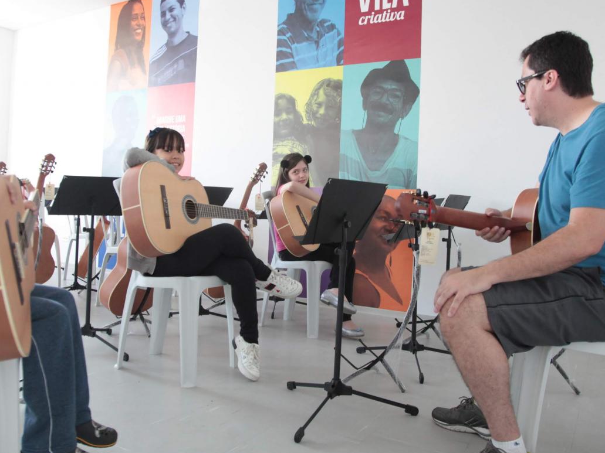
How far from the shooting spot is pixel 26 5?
19.6 feet

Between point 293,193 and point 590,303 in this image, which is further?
point 293,193

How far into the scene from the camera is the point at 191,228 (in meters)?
2.37

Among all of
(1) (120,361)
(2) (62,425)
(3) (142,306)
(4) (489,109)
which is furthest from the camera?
(4) (489,109)

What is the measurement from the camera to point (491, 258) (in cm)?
370

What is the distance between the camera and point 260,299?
12.1ft

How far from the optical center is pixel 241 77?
15.9 ft

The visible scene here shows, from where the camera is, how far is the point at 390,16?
161 inches

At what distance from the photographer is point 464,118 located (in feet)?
12.6

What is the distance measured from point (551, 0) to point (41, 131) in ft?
19.6

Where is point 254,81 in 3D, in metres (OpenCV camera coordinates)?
(-0.46, -1.40, 4.77)

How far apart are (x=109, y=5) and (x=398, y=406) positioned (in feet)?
18.8

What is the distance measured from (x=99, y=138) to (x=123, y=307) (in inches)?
141

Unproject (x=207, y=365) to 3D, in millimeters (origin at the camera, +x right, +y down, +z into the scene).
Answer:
(-486, 708, 2524)

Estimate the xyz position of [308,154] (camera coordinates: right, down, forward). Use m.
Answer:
(0.05, -0.65, 4.46)

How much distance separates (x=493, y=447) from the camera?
1.47 metres

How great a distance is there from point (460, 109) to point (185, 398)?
2.95 metres

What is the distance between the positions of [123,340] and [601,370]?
99.8 inches

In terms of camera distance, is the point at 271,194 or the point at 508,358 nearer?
the point at 508,358

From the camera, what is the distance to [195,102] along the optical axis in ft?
16.8

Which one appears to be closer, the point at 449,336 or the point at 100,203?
the point at 449,336

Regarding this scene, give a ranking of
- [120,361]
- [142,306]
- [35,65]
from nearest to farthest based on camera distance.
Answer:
[120,361], [142,306], [35,65]

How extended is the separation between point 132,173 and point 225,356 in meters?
1.16
